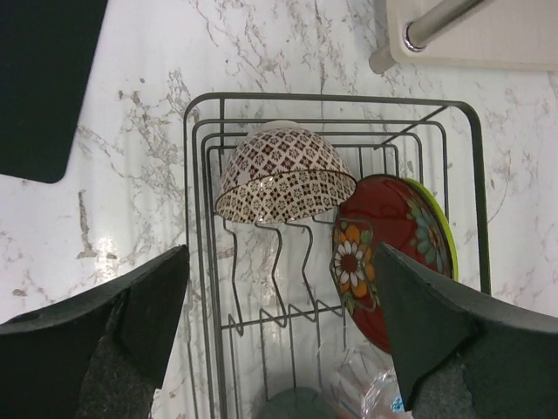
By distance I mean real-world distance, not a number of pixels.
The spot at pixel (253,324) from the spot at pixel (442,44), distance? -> About 34.6 centimeters.
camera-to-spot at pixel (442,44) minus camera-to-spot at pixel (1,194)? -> About 5.2 centimeters.
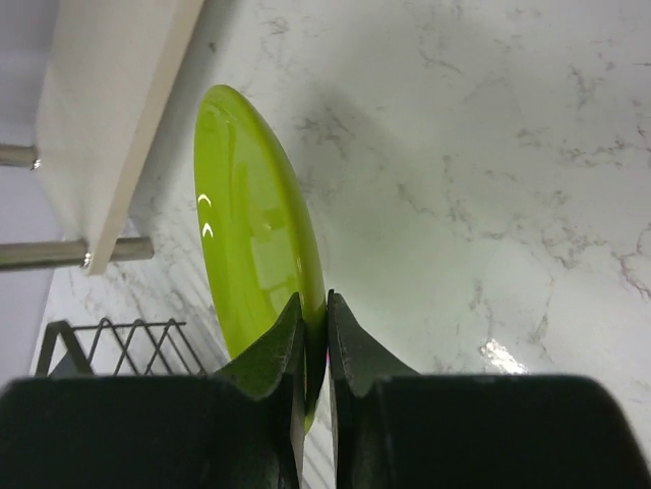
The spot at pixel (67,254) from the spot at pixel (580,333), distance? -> About 39.7 centimeters.
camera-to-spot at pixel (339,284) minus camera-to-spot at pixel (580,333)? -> About 8.6 centimeters.
